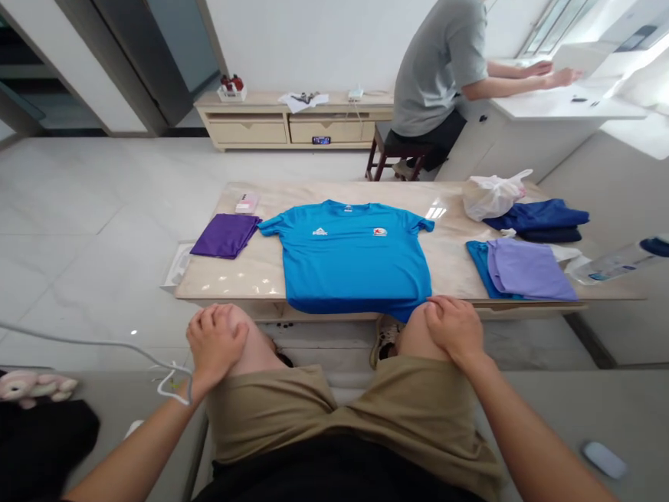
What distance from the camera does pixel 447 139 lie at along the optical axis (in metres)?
1.313

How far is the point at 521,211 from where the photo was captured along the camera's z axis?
2.838 feet

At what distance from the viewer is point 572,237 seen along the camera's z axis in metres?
0.844

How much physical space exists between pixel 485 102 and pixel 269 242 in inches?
45.12

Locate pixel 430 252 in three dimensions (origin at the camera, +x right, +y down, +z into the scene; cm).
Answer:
(31.4, 0.8, 80.5)

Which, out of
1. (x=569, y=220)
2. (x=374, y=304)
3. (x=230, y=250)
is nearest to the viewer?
(x=374, y=304)

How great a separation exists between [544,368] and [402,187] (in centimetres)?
113.7

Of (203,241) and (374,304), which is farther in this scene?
(203,241)

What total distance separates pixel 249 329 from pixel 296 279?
23.1 cm

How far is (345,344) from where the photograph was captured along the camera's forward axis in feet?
3.237

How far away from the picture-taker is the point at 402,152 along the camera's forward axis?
1537mm

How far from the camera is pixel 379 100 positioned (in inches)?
75.33

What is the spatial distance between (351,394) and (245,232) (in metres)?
0.693

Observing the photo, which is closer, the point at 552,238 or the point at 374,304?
the point at 374,304

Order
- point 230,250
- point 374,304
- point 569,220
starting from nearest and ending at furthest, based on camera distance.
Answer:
point 374,304
point 230,250
point 569,220

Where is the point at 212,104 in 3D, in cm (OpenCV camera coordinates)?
(-89.0, -139.9, 176.9)

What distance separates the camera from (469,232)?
2.844ft

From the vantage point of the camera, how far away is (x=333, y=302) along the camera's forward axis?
2.172 feet

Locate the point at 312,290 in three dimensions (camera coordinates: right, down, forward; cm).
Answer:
(-6.2, 14.8, 65.8)

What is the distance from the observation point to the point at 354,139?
6.671 feet

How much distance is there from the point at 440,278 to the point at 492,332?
23.62 inches

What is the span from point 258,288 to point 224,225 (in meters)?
2.329

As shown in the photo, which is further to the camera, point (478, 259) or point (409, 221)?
point (409, 221)
